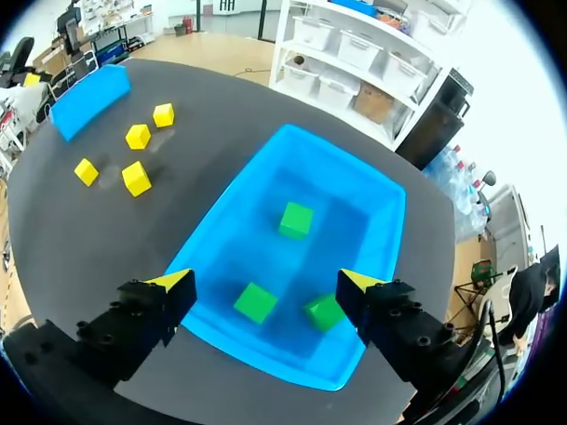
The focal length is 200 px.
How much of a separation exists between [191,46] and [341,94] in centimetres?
263.1

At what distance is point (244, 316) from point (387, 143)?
5.036ft

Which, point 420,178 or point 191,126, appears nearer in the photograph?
point 191,126

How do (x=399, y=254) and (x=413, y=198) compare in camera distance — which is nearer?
(x=399, y=254)

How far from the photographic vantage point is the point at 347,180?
23.5 cm

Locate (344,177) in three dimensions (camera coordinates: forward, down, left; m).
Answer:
(0.233, -0.043, -0.076)

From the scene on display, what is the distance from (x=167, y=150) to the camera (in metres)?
0.26

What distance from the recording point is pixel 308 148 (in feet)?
0.73

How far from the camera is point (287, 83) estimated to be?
1.32 meters

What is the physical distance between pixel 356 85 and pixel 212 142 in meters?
1.37

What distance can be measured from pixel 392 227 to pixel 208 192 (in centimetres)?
22.4

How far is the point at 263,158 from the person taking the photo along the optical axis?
0.19 meters

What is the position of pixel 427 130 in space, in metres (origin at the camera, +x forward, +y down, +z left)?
(1.095, -0.599, -1.102)

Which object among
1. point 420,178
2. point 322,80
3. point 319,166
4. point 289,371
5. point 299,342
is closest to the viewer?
point 289,371

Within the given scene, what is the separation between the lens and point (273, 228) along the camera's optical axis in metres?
0.23

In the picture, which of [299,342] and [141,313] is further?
[299,342]

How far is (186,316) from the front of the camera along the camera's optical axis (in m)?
0.11

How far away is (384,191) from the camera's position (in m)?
0.22

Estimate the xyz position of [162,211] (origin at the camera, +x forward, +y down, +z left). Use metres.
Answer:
(0.216, 0.000, 0.153)

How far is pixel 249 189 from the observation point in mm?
202

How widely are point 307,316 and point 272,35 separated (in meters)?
3.62

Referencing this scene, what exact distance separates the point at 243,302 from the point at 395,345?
0.440ft

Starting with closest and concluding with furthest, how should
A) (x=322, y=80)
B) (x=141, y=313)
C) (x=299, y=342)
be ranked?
(x=141, y=313) < (x=299, y=342) < (x=322, y=80)
